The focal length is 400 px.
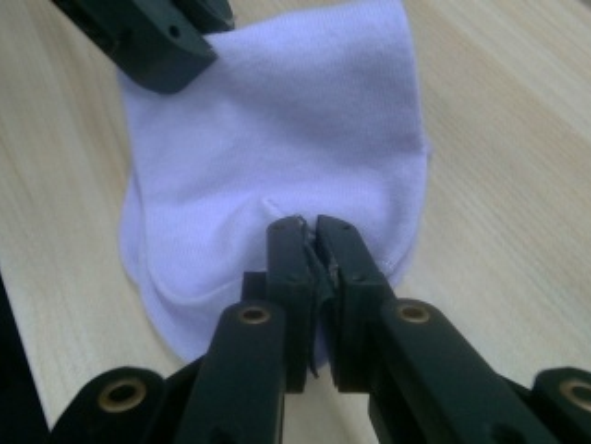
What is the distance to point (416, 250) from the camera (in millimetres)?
127

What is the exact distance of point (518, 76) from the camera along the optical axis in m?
0.151

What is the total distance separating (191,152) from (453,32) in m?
0.121

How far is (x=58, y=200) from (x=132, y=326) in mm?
55

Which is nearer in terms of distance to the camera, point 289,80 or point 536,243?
point 289,80

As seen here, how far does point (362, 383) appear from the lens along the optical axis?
0.073m

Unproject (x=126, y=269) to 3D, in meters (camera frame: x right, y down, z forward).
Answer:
(-0.054, 0.015, 0.126)

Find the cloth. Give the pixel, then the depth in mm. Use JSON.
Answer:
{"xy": [287, 130], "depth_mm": 96}

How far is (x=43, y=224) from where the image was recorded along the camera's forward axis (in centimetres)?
13.3

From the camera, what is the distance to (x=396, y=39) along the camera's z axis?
0.083 meters

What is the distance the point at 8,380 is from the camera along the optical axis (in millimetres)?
211

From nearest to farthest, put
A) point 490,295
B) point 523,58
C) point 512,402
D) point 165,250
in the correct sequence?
1. point 512,402
2. point 165,250
3. point 490,295
4. point 523,58

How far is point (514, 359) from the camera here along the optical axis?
11.4 centimetres

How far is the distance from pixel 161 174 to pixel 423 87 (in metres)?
0.102

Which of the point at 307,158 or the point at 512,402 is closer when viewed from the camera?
the point at 512,402

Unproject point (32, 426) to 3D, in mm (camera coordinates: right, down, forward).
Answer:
(-139, 108, 202)

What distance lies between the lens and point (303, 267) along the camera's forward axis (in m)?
0.074

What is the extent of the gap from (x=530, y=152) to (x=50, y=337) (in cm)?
16.6
